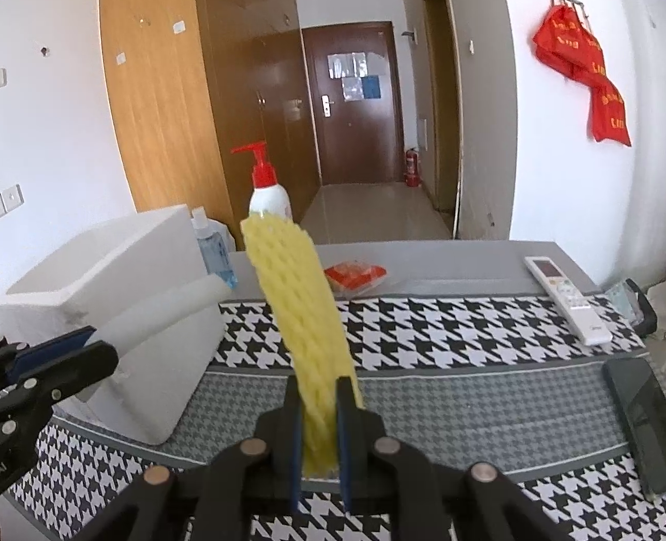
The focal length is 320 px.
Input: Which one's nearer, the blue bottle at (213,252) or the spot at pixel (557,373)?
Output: The spot at pixel (557,373) is the nearer one.
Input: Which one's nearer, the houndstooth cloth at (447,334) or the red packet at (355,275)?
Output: The houndstooth cloth is the nearer one.
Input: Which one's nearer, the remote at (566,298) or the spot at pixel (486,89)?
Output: The remote at (566,298) is the nearer one.
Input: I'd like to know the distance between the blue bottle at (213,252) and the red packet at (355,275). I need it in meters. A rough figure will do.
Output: It comes to 0.19 meters.
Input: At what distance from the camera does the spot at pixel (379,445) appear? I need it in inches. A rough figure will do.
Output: Estimated at 3 inches.
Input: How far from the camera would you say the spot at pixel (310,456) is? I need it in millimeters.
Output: The spot at pixel (310,456) sits about 96 millimeters away.
